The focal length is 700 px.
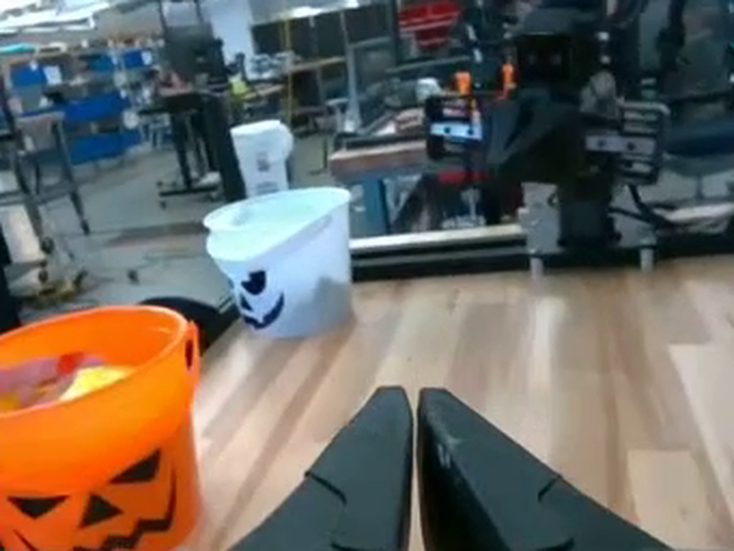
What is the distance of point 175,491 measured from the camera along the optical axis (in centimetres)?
38.3

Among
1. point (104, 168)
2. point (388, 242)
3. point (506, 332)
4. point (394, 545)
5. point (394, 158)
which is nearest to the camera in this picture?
point (394, 545)

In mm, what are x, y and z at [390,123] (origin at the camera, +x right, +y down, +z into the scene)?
(74, -481, 2246)

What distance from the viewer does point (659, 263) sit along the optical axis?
696 millimetres

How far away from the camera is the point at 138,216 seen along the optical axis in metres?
5.66

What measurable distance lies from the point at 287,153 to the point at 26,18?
2.06 metres

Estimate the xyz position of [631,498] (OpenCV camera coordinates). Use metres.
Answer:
(0.142, 0.119, 0.370)

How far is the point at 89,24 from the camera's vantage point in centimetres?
506.3

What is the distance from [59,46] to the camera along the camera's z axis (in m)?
4.99

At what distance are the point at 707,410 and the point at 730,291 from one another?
0.21 metres

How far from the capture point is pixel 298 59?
526.9 cm

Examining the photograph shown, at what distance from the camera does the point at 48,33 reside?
4.94 meters

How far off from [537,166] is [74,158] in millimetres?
5488

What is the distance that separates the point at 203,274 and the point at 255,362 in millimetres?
3538

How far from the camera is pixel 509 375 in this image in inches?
20.74

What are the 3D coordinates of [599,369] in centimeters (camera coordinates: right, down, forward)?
(17.0, 6.9, 51.2)

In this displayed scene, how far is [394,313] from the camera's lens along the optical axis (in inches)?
27.11

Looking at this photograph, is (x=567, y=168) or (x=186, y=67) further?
(x=186, y=67)

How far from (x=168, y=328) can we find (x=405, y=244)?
46.6cm

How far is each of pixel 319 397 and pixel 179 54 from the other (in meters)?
5.14

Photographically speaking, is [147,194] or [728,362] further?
[147,194]

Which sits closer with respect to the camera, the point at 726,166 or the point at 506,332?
the point at 506,332

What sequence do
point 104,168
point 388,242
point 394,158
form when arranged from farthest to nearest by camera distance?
point 104,168 → point 394,158 → point 388,242
